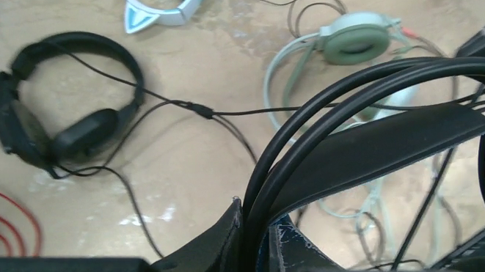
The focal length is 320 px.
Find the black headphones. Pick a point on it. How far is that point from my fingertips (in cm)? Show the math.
Where the fingertips would meet: at (261, 206), depth: about 14.8 cm
Black headphones: at (81, 141), depth: about 37.0 cm
Forward = object depth - fingertip depth = 37.0 - 14.8 = 22.2 cm
Right of the fingertips: about -22.4 cm
Down from the fingertips: about -3.9 cm
Distance = sqrt(forward^2 + right^2 + down^2) = sqrt(22.2^2 + (-22.4)^2 + (-3.9)^2) = 31.8 cm
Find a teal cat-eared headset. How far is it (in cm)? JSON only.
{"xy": [137, 11], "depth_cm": 44.7}
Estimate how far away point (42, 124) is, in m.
0.414
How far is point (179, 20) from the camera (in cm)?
46.3
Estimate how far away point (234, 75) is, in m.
0.488
